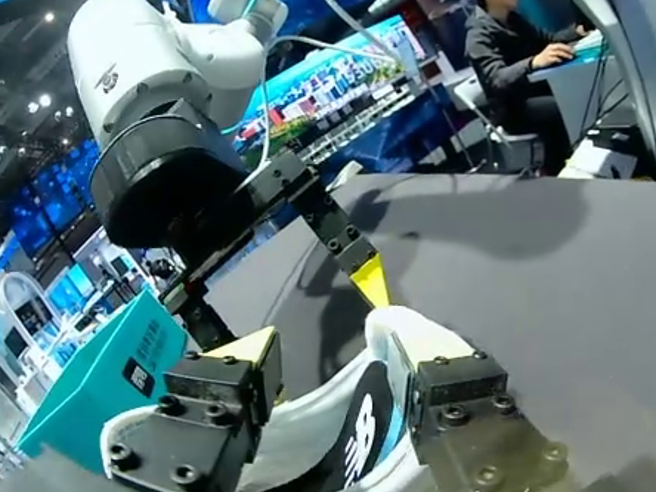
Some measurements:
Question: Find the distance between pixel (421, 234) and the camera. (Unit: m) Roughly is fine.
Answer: 0.41

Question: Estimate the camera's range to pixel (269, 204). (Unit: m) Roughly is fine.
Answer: 0.17

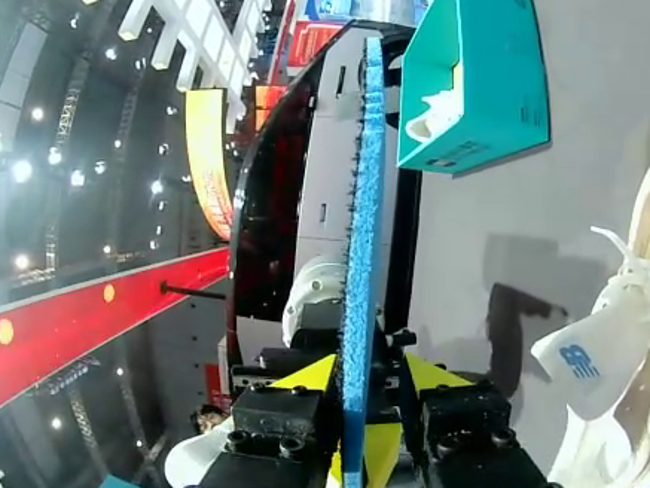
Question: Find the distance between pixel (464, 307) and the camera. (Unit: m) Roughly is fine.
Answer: 0.58

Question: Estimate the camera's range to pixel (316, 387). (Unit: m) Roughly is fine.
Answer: 0.08

